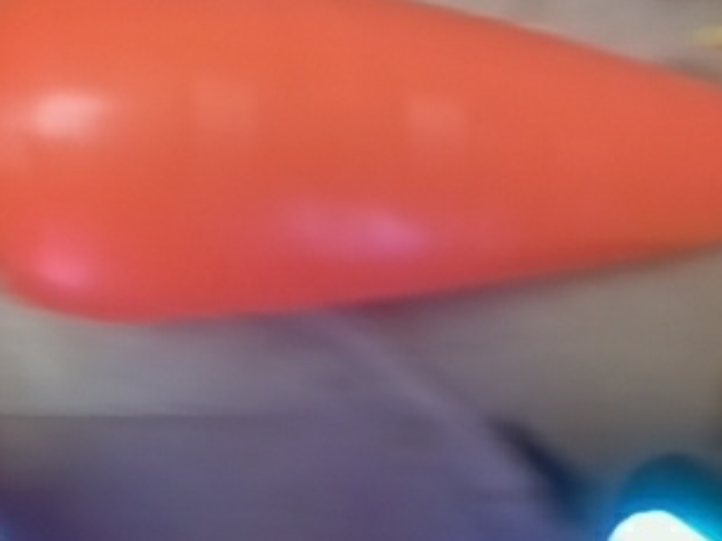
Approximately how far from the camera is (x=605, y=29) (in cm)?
8.4

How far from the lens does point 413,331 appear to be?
8.4 cm

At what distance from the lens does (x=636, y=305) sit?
86 mm

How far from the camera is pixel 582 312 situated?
86 millimetres

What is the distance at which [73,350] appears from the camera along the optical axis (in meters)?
0.08

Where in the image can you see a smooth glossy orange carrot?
(362,137)

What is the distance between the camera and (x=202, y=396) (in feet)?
0.27

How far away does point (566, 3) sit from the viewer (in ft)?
0.27
